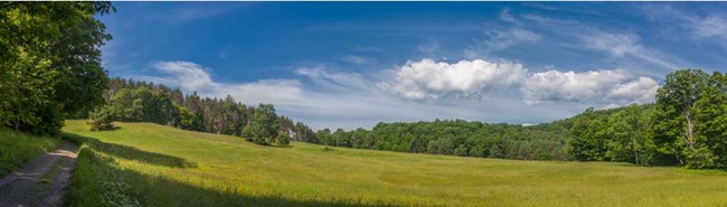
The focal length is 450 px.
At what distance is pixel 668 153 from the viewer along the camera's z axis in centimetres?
6700

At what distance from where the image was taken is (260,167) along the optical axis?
5312 cm

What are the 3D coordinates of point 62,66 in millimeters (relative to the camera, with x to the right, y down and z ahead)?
(-26744, -3275, 40031)

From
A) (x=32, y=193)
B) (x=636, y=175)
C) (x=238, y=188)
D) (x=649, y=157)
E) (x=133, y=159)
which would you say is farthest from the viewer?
(x=649, y=157)

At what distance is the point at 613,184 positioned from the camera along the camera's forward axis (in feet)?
144

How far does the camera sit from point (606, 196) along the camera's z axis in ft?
99.6

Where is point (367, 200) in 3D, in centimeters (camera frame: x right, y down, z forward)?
(21, 527, 2445)

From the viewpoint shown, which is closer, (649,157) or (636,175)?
(636,175)

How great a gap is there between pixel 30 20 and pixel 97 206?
663 centimetres

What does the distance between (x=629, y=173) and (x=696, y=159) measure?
11.2 meters

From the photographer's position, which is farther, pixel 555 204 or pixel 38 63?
pixel 38 63

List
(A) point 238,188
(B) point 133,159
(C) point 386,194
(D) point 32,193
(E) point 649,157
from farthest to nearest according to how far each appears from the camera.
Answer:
(E) point 649,157 > (B) point 133,159 > (C) point 386,194 > (A) point 238,188 > (D) point 32,193

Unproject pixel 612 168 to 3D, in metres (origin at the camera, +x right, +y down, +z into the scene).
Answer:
(35.47, 9.25, 64.31)

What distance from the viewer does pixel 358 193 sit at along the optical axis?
29359 millimetres

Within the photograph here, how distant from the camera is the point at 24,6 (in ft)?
39.7

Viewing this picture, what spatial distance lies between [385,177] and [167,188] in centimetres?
3311

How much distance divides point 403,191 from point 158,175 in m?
16.6

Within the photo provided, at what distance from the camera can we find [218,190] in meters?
22.0

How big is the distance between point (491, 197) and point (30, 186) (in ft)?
82.1

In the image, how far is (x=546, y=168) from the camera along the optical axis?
6956 cm

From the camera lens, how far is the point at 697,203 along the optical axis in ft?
82.1

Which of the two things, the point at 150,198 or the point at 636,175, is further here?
the point at 636,175

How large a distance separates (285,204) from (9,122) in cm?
2925
